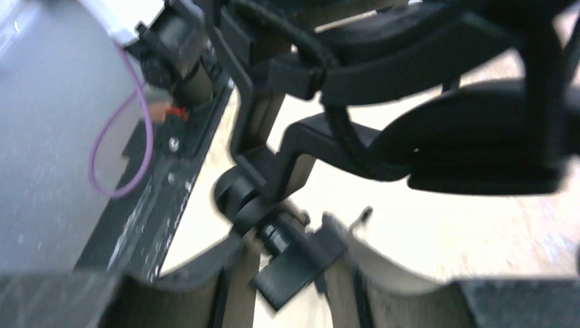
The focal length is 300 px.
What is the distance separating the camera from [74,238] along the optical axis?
0.39m

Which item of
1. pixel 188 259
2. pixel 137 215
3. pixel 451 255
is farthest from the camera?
pixel 137 215

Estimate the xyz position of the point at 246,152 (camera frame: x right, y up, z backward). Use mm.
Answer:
(-17, 5, -106)

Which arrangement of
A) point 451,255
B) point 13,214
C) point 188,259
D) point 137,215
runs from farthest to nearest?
point 13,214 > point 137,215 > point 188,259 > point 451,255

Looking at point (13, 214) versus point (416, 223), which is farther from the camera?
point (13, 214)

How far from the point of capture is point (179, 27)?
12.67 inches

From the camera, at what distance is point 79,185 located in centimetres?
41.9

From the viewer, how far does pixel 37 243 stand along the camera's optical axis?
15.47 inches

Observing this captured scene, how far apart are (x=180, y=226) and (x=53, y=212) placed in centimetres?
19.1

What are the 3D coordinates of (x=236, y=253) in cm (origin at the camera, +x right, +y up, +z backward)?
(-1.8, -2.7, -9.2)

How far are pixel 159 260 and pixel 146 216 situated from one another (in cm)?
6.1

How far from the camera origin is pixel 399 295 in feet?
0.13

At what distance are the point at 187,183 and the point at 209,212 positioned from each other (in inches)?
2.15

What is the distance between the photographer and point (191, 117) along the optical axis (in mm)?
427

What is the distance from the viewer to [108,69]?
50.2 cm

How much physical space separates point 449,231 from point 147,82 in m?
0.40

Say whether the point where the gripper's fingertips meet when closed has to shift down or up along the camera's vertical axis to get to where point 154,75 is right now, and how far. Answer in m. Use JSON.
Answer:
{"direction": "up", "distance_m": 0.137}

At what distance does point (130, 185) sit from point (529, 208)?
0.49 metres

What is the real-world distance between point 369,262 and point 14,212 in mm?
538

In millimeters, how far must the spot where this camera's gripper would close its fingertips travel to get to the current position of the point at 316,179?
229

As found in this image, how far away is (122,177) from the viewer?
0.41 m

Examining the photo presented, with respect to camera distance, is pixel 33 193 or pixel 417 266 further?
pixel 33 193

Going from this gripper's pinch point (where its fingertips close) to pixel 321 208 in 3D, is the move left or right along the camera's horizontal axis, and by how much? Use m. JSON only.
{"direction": "right", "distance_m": 0.033}

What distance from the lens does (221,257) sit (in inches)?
3.51

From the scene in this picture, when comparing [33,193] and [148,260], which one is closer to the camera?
[148,260]

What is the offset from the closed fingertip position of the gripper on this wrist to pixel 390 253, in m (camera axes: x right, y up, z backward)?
(0.107, -0.069, -0.180)

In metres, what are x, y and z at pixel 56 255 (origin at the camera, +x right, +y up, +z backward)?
(-0.312, -0.114, -0.383)
